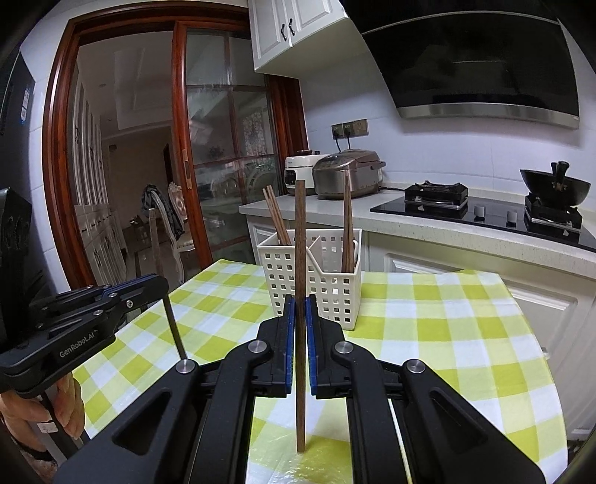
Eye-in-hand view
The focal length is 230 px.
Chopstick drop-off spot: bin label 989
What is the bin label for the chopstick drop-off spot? The bin label for the chopstick drop-off spot is 989.
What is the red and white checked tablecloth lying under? It's green and white, under the utensil basket.
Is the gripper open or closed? The gripper is closed around a chopstick.
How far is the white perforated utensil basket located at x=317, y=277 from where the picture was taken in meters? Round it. The white perforated utensil basket located at x=317, y=277 sits about 0.33 m away.
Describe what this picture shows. A gripper holds a chopstick in a kitchen, with a holder of chopsticks on a checked tablecloth and a stove and cookers on the counter behind.
